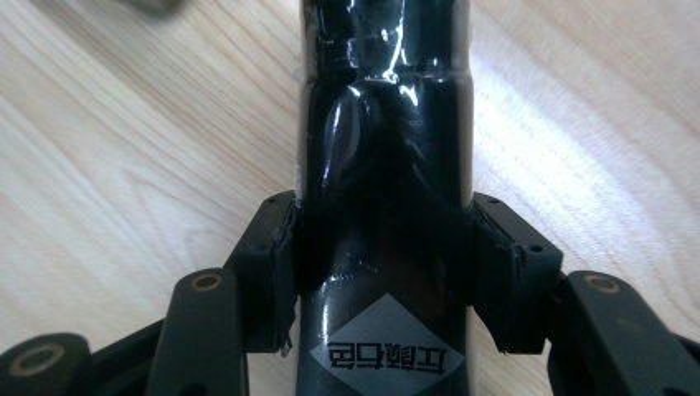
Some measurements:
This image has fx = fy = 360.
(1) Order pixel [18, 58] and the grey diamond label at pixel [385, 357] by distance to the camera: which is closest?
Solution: the grey diamond label at pixel [385, 357]
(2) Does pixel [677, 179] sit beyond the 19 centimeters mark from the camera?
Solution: no
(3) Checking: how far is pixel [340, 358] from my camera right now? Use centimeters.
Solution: approximately 7.8 centimeters
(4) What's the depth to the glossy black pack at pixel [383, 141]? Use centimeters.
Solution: approximately 7.3 centimeters
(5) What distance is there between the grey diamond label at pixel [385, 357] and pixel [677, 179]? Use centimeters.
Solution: approximately 11.1 centimeters
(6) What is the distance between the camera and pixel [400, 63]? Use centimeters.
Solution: approximately 7.1 centimeters
